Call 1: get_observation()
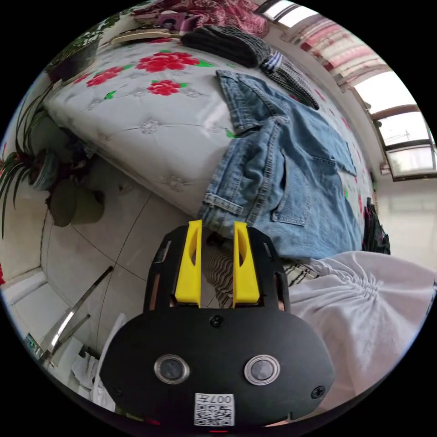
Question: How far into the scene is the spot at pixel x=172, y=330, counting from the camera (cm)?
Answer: About 4.1 centimetres

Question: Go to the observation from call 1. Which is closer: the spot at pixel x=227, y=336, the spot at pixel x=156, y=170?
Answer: The spot at pixel x=227, y=336

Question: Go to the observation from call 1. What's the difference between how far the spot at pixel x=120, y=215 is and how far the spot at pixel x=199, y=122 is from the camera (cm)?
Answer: About 64.8 centimetres

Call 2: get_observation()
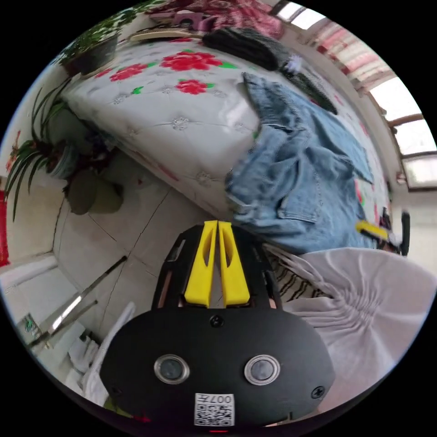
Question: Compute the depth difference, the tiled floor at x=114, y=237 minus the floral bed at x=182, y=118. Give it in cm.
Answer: About 70.6 centimetres

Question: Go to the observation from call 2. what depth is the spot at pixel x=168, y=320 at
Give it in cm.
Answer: About 4.5 centimetres

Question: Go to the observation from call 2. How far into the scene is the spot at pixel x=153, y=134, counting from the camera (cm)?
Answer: About 21.2 centimetres

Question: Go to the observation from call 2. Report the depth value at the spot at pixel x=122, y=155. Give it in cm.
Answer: About 90.9 centimetres

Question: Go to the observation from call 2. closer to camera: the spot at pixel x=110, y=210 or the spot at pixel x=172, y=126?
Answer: The spot at pixel x=172, y=126

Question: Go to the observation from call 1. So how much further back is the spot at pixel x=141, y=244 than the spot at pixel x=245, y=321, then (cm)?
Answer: About 88.5 centimetres

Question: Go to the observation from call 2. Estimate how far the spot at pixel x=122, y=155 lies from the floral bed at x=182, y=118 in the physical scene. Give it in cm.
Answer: About 118.2 centimetres

